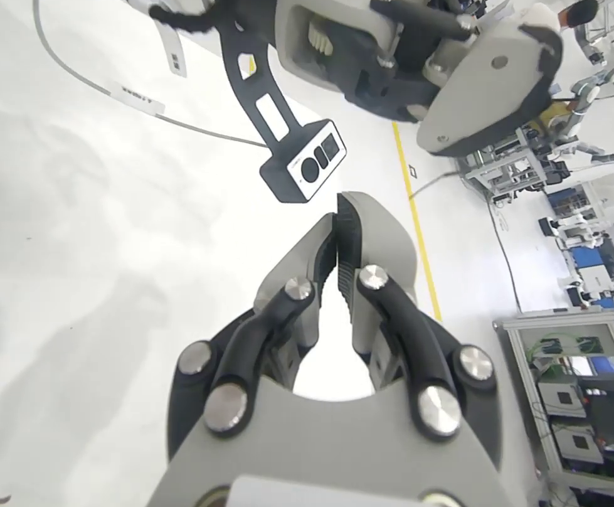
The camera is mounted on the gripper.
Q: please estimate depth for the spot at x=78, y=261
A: Approximately 0.268 metres.
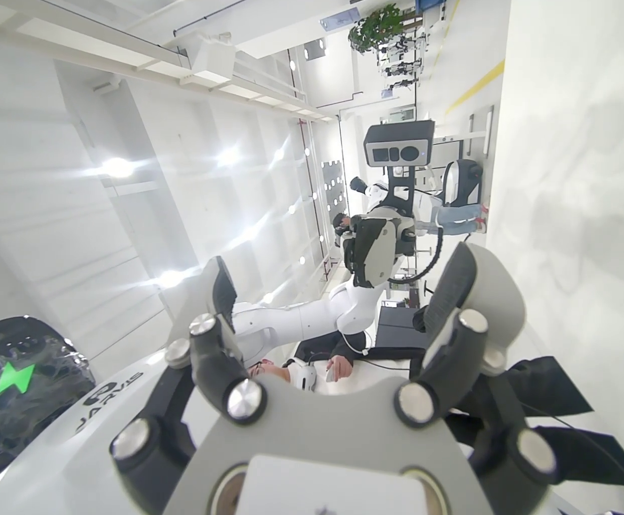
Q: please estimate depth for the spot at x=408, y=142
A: Approximately 0.201 metres.
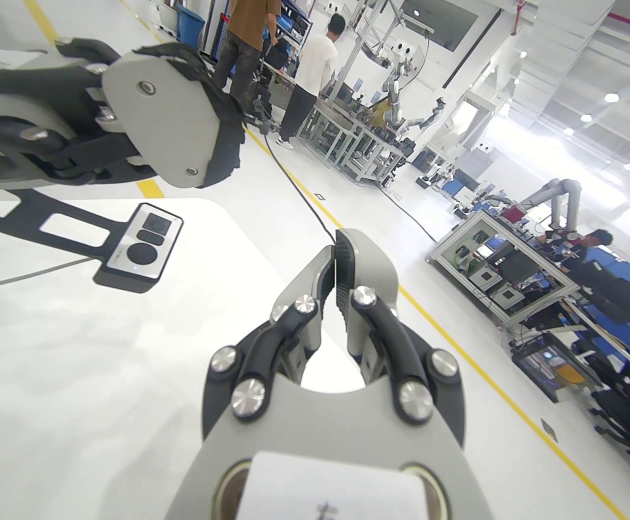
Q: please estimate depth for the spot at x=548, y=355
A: Approximately 2.178 metres.
